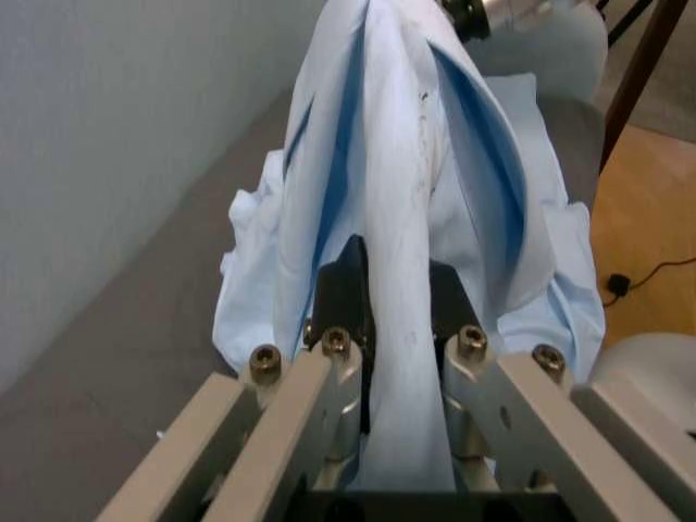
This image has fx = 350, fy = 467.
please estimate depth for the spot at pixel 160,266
About 53 cm from the camera.
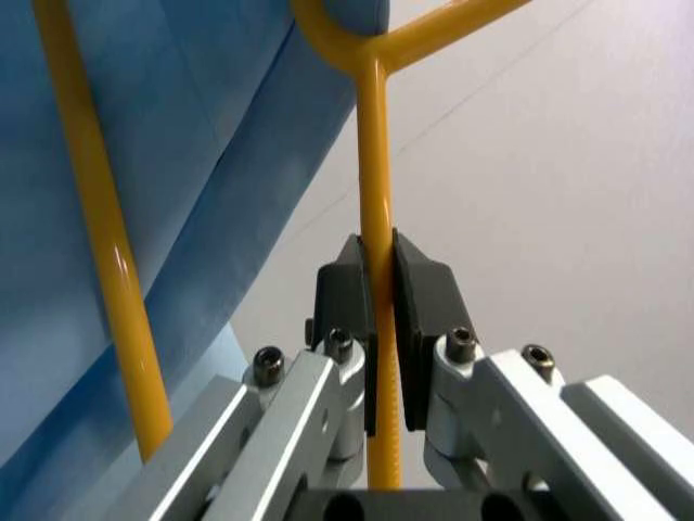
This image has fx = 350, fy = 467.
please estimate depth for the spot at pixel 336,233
About 60 cm from the camera.
